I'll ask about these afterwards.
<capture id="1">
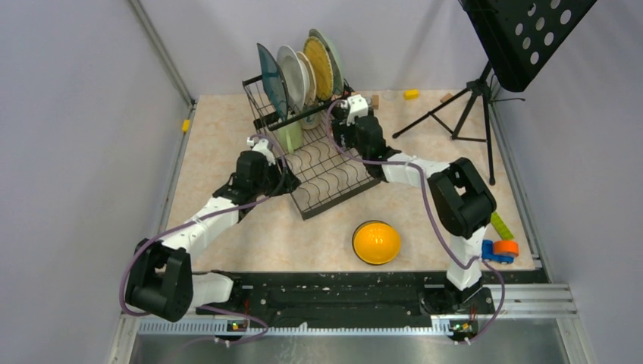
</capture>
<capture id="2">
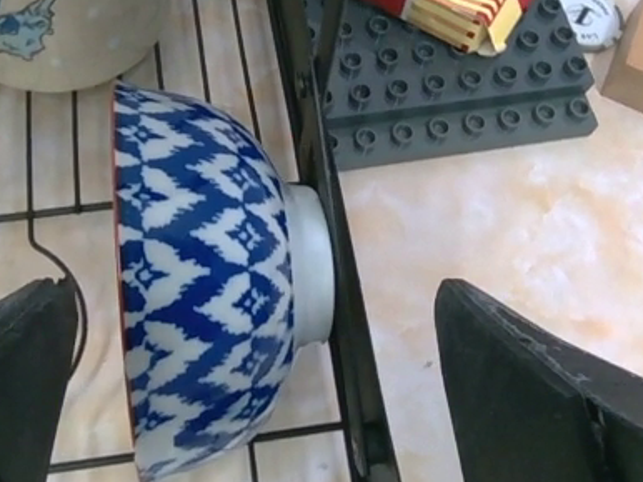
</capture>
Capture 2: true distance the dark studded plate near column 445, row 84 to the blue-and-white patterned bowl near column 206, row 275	7 inches
